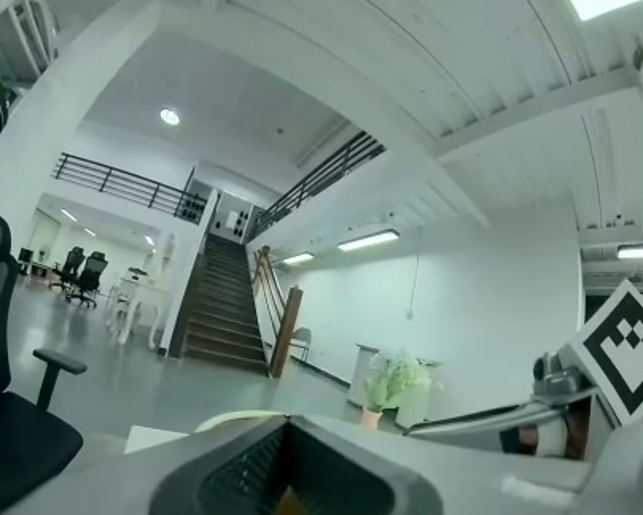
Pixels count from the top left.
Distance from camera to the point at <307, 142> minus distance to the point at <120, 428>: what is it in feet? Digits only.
17.6
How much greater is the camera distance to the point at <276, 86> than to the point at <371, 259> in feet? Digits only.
2.5
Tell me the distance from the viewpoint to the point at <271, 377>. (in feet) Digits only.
9.0
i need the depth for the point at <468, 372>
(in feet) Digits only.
7.1
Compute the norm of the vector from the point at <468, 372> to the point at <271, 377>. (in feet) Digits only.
7.5
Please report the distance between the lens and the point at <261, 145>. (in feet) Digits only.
21.6
